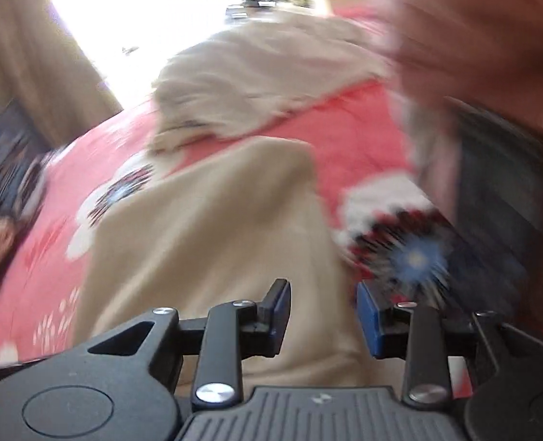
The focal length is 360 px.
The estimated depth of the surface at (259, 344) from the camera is 3.7 in.
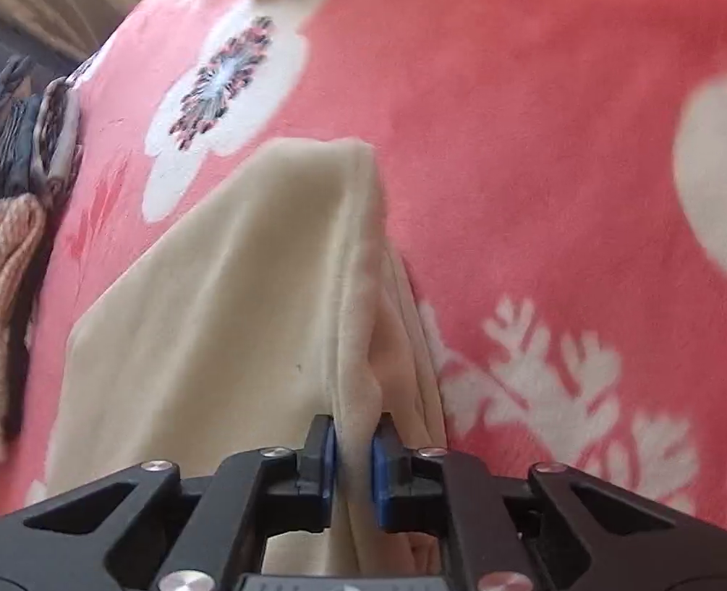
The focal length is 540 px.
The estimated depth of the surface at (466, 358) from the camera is 8.6 in.
